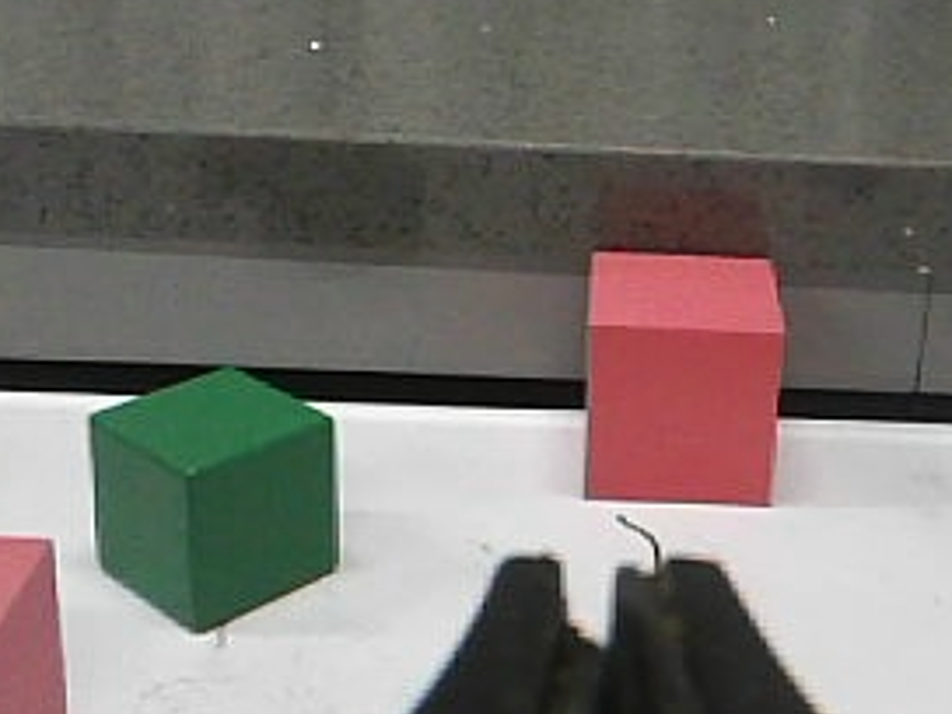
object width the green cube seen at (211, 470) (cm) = 6.4
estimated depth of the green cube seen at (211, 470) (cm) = 44.6
